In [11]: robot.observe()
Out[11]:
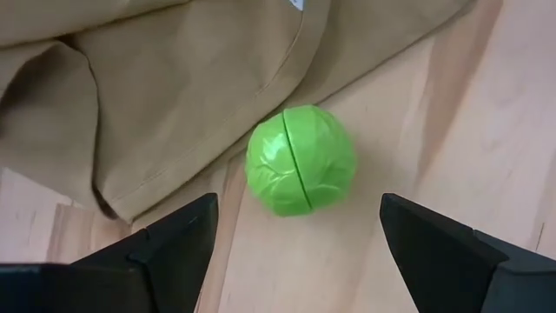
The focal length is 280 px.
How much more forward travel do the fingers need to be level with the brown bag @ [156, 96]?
5.4 cm.
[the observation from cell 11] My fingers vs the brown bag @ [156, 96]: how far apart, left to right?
7.5 cm left.
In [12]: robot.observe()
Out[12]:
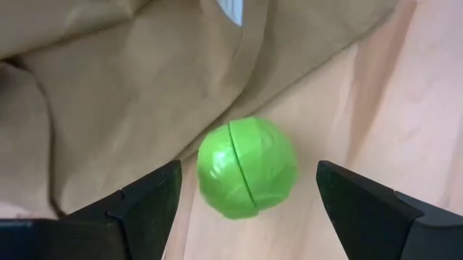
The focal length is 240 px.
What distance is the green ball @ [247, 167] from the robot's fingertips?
0.7 cm.
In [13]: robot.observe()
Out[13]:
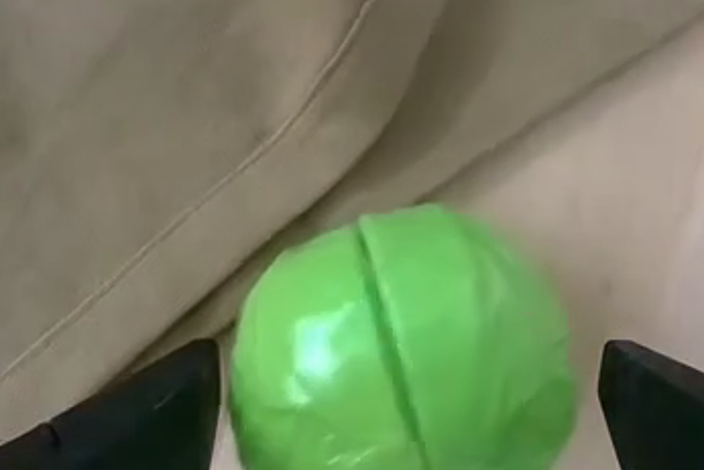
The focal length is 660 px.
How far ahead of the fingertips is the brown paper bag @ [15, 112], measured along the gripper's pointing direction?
1.2 cm.
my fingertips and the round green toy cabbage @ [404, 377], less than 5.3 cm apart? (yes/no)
Yes.
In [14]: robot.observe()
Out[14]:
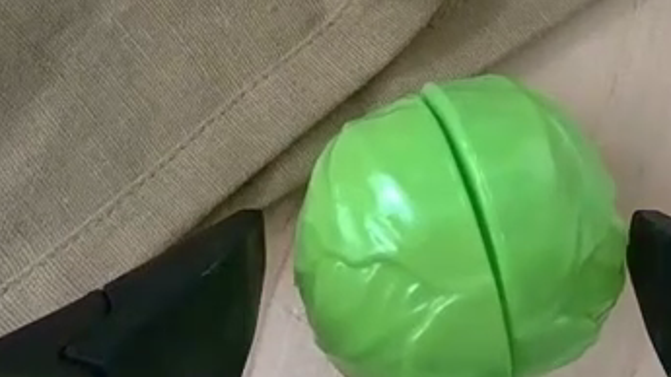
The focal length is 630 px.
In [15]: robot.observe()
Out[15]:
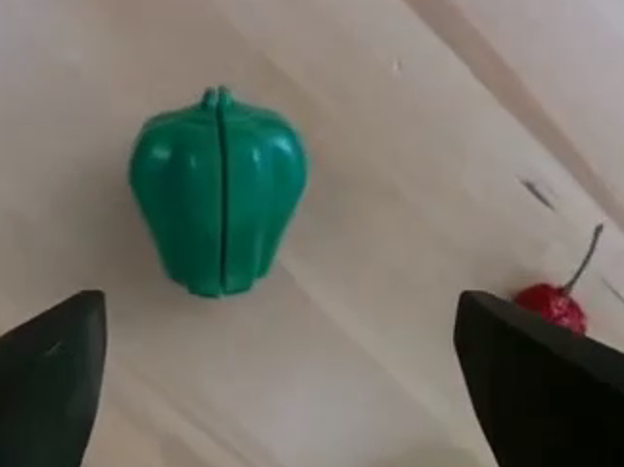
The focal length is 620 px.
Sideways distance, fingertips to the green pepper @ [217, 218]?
1.6 cm left.
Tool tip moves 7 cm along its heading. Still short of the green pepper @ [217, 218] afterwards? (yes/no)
No.
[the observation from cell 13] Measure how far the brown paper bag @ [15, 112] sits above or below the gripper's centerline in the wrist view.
4.1 cm up.
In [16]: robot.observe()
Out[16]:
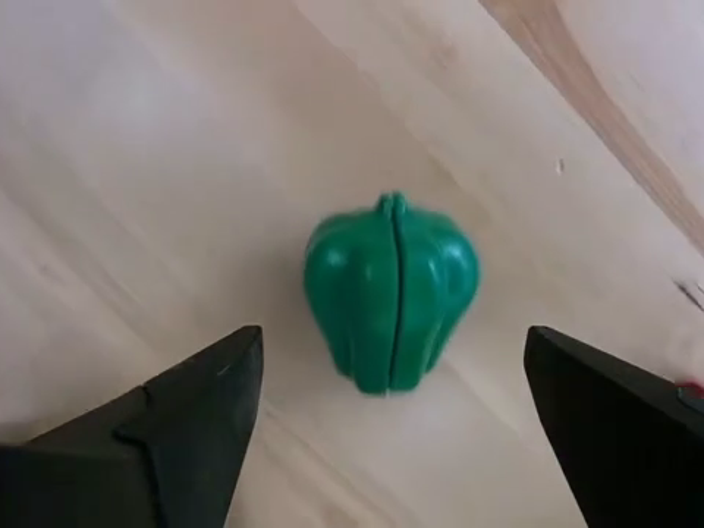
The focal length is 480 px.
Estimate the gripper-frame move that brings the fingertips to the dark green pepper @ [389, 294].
0.3 cm left; 0.8 cm up; 1.5 cm forward.
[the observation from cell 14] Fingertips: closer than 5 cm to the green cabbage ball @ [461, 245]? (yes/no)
Yes.
